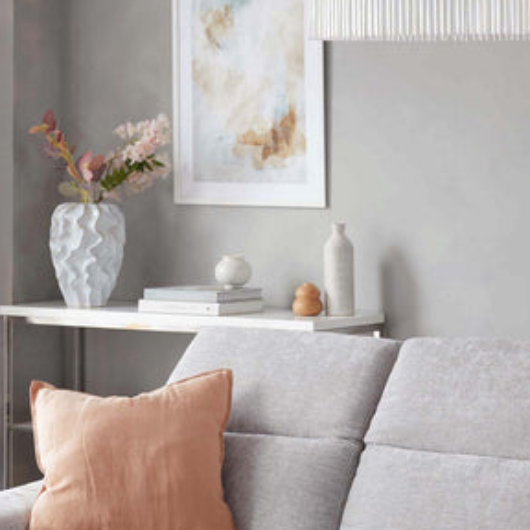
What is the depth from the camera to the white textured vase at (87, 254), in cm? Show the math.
Opposite edges: (87, 202), (87, 308)
Physical size parallel to the image plane ≈ 34.1 cm
Size in pixels = 308 − 202 = 106 px
Focal length ≈ 1910 px
Depth = focal length × physical size ÷ size in pixels = 1910 × 34.1 ÷ 106 = 614.4 cm
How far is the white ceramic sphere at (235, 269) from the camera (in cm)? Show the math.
Opposite edges: (214, 271), (251, 271)
Physical size parallel to the image plane ≈ 11.9 cm
Size in pixels = 251 − 214 = 37 px
Depth = focal length × physical size ÷ size in pixels = 1910 × 11.9 ÷ 37 = 614.3 cm
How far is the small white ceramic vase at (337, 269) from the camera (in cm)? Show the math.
Opposite edges: (337, 222), (339, 317)
Physical size parallel to the image plane ≈ 28.9 cm
Size in pixels = √((339 − 337)² + (317 − 222)²) = 95 px
Depth = focal length × physical size ÷ size in pixels = 1910 × 28.9 ÷ 95 = 581.0 cm
